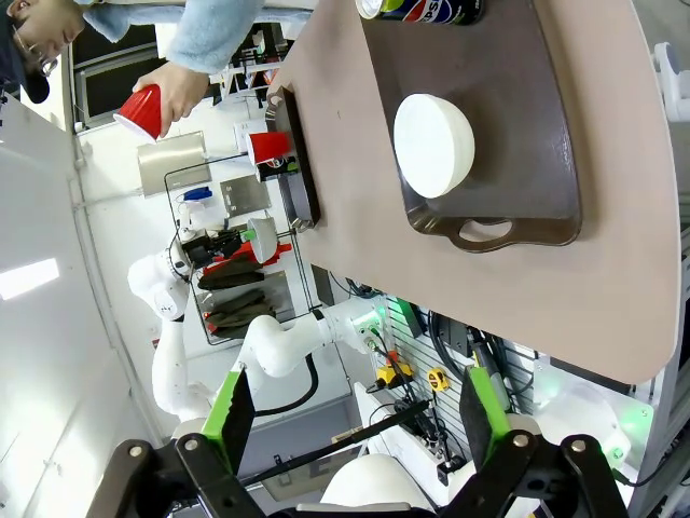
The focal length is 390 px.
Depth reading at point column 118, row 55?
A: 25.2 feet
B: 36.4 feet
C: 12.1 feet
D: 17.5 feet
C
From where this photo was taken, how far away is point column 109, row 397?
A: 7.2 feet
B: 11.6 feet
B
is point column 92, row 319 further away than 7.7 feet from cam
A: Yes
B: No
A
